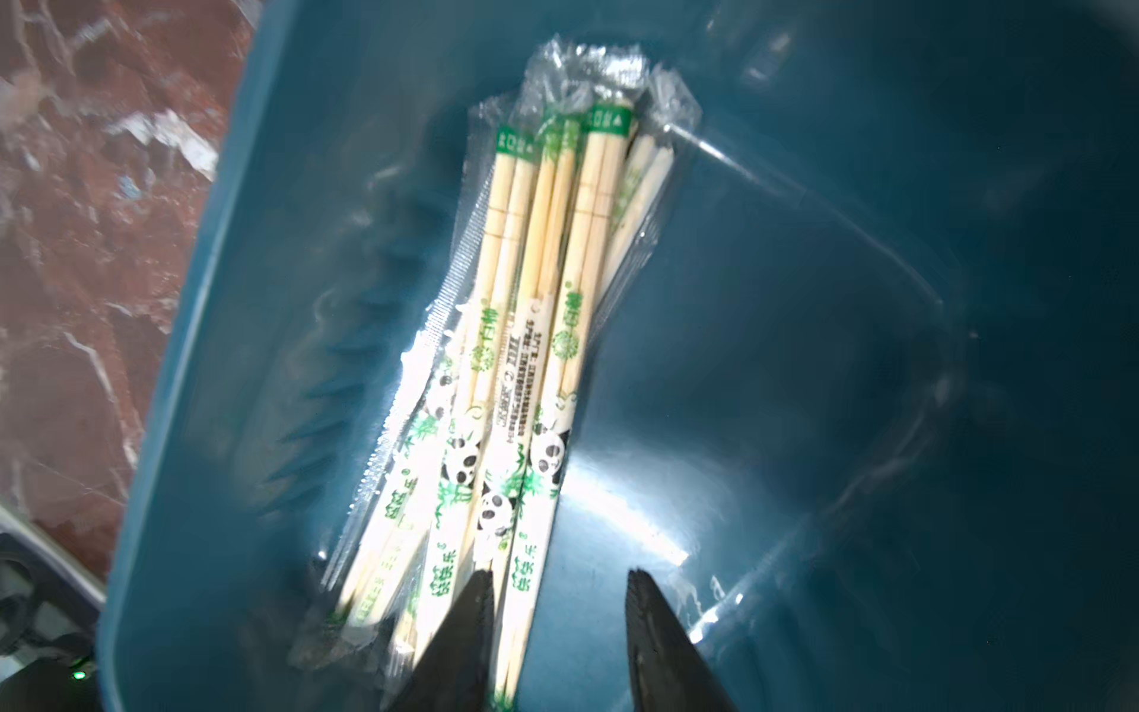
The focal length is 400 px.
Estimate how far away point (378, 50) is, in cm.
7.1
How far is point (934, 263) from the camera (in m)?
0.092
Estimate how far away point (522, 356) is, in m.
0.114
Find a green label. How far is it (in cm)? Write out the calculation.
Position in the image: (611, 120)
Opposite edges: (586, 116), (632, 122)
Size in pixels = √((632 − 586)² + (122 − 116)²) = 46 px
Actual size ≈ 1.1 cm
Depth = focal length × actual size / size in pixels = 400 × 1.1 / 46 = 9.6 cm
